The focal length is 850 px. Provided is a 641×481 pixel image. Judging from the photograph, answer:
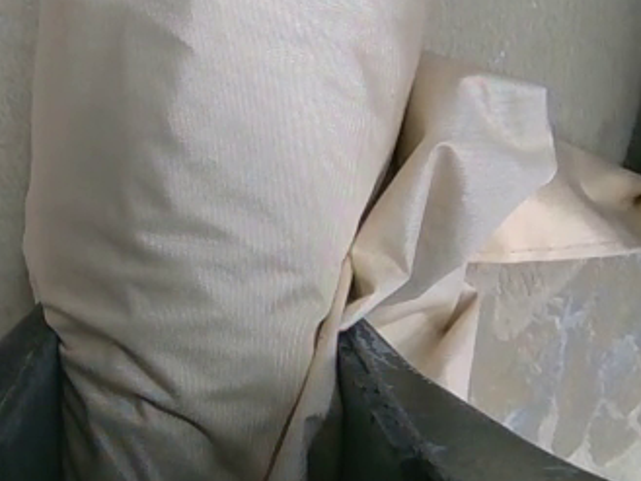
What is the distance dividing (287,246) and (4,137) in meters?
0.069

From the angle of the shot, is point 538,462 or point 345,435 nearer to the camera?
point 538,462

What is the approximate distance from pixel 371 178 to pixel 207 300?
1.11 inches

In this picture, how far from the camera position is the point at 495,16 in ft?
0.624

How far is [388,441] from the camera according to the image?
9.4 cm

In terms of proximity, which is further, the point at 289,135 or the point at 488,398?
the point at 488,398

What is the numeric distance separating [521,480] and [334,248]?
4.2cm

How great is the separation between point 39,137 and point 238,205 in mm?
31

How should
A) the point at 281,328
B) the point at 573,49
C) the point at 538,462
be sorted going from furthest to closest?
the point at 573,49 > the point at 281,328 > the point at 538,462

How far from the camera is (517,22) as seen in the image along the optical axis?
0.193 m

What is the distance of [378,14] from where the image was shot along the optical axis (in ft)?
0.366

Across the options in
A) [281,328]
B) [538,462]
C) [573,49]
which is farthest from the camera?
[573,49]

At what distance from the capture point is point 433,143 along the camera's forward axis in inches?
4.69

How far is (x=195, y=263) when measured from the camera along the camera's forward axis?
4.15 inches

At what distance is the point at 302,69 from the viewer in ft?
0.350

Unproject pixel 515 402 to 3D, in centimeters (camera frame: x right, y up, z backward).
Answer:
(4.8, -4.1, -22.4)

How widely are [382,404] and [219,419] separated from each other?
2.2 centimetres

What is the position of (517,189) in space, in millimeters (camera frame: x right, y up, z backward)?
(28, 7, -128)

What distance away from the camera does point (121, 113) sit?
10.3 centimetres

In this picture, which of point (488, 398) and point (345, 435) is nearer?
point (345, 435)

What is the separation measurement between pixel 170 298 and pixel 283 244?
16 mm

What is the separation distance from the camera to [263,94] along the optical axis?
0.105 m

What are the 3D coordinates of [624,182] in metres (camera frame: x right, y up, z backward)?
(0.070, 0.014, -0.207)
